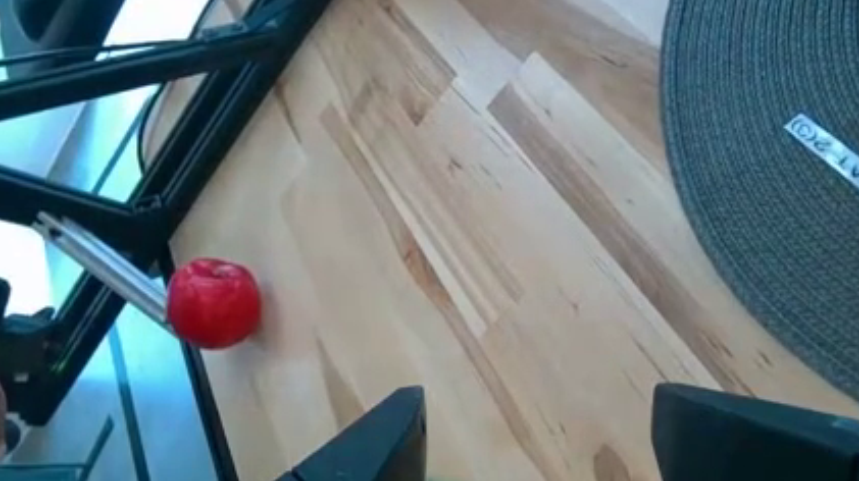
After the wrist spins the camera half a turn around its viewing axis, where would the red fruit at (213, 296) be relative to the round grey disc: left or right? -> Right
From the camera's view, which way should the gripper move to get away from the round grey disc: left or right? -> Left
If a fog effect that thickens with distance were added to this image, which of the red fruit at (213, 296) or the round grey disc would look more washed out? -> The red fruit
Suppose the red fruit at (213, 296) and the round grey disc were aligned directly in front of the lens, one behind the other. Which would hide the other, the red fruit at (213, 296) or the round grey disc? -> The round grey disc
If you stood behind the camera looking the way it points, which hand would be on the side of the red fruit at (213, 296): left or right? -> Left
